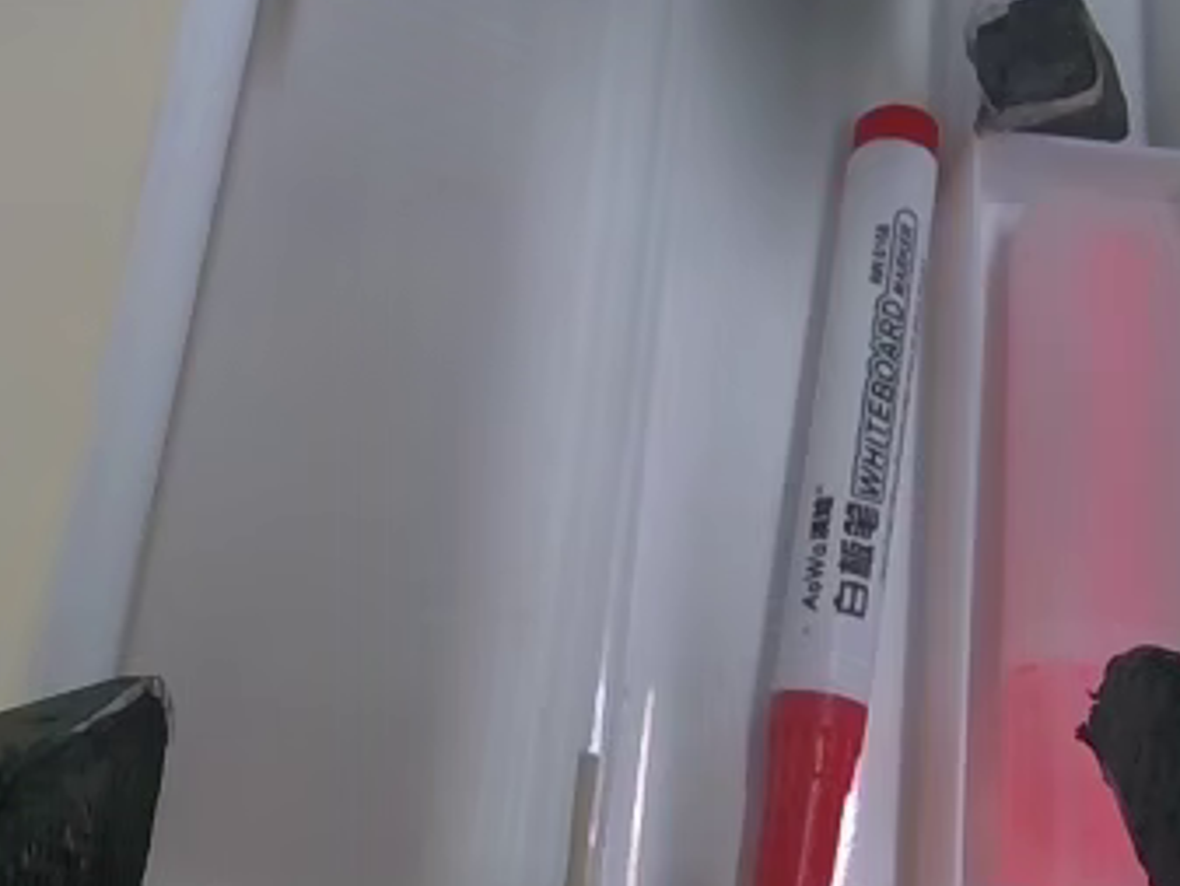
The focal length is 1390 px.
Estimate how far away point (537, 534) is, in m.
0.199
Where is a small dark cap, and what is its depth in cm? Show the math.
Pixel: (1041, 57)
Opposite edges: (981, 84), (1111, 58)
Span in the image = √((1111 − 981)² + (84 − 58)²) = 133 px
Real span ≈ 2.0 cm
Depth = focal length × real span ÷ span in the image = 1390 × 2.0 ÷ 133 = 20.9 cm
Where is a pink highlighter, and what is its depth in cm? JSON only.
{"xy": [1108, 562], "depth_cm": 19.7}
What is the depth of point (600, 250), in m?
0.212
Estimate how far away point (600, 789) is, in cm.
19.9
